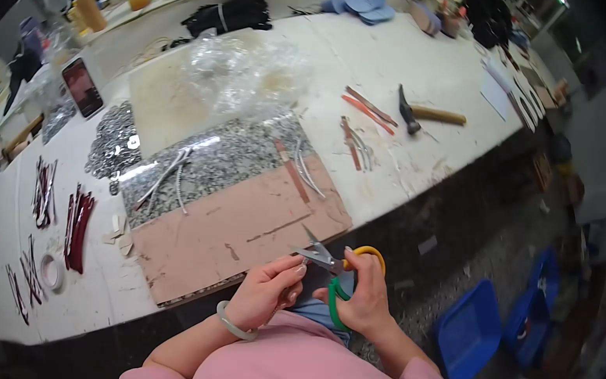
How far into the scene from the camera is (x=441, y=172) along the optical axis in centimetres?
51.5

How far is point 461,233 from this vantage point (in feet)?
4.11

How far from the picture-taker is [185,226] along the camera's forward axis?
37.5 cm

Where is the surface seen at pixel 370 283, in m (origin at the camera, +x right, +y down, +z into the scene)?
(0.096, 0.126, 0.306)

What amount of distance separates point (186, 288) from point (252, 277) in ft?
0.51

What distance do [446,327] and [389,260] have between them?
0.52 meters

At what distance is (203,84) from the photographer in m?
0.45

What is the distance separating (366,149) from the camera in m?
0.50

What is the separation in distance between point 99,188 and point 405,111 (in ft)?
2.37

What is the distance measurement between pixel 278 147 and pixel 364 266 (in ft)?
0.84

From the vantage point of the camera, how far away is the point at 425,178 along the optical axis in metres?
0.50

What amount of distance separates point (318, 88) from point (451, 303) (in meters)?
1.44

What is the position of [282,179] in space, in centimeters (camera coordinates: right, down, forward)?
(-3.6, -1.7, 42.6)

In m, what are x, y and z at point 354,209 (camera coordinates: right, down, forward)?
(0.100, 0.037, 0.457)

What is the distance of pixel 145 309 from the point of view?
1.098 feet

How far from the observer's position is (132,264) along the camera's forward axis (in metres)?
0.36

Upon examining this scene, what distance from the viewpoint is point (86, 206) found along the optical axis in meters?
0.36
